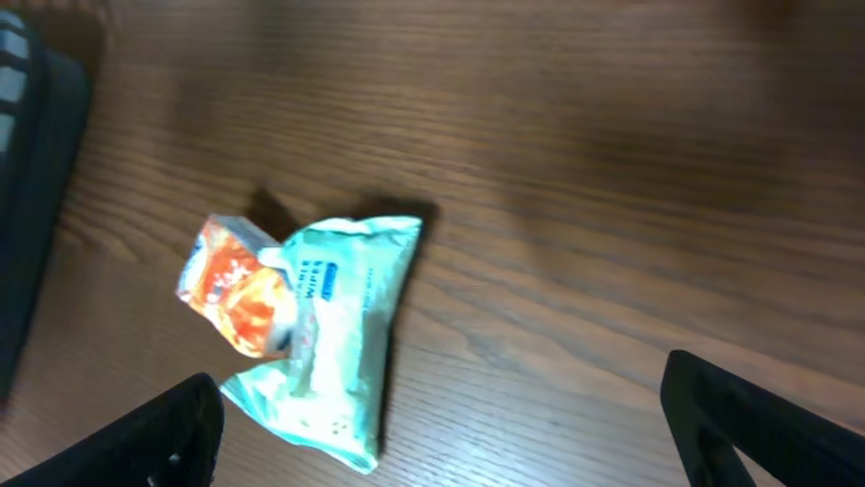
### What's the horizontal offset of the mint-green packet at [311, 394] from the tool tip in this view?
left by 5.3 cm

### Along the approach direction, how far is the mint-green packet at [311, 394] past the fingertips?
7.9 cm

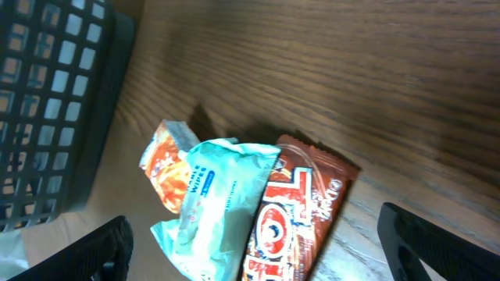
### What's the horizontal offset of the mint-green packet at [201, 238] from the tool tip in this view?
left by 3.0 cm

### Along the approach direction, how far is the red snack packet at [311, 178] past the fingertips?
5.2 cm

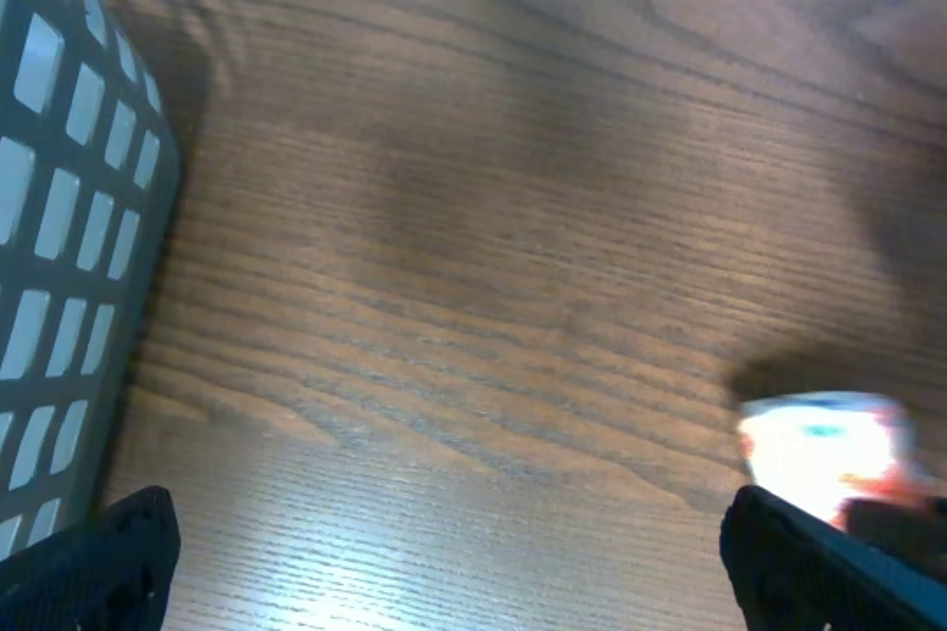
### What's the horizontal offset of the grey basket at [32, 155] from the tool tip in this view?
left by 10.9 cm

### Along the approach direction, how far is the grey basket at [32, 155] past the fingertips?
8.2 cm

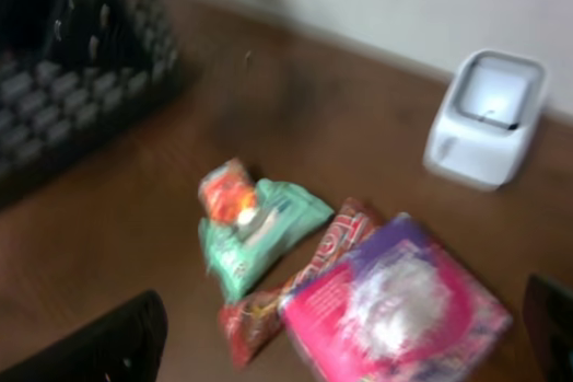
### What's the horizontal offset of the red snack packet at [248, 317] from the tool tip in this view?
left by 7.3 cm

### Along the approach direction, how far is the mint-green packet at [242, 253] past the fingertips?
19.3 cm

